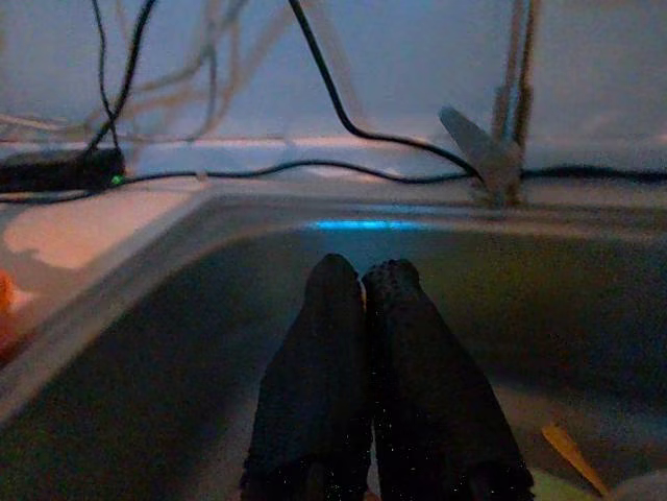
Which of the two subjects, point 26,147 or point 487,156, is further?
point 26,147

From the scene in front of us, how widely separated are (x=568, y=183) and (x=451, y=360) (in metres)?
0.343

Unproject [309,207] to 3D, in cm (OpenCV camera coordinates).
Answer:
(-2.0, -3.5, 35.8)

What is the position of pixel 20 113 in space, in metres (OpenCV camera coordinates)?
(-0.349, -0.151, 0.466)

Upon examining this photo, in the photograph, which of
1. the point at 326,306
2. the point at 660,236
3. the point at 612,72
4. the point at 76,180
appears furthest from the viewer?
the point at 76,180

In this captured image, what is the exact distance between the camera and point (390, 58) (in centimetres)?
34.8

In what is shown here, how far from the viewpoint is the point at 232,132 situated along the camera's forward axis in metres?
0.429

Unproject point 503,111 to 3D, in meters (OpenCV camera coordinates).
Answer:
(0.127, -0.101, 0.308)

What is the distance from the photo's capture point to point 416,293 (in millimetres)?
82

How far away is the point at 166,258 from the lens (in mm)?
305

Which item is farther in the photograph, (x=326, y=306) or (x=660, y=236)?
(x=660, y=236)

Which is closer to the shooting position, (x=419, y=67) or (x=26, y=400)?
(x=26, y=400)

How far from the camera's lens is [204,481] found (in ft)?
1.032

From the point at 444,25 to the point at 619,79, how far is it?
0.140 m

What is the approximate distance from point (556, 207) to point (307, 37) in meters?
0.244

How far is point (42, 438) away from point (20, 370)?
35 millimetres

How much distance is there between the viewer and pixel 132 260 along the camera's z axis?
11.94 inches

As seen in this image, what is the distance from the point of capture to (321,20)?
13.52 inches

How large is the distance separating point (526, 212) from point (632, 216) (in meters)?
0.070

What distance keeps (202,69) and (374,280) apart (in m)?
0.375

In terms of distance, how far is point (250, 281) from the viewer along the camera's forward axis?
33.6cm

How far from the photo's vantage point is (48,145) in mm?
475

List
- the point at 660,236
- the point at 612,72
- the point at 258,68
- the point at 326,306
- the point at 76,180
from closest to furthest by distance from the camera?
the point at 326,306, the point at 660,236, the point at 612,72, the point at 258,68, the point at 76,180
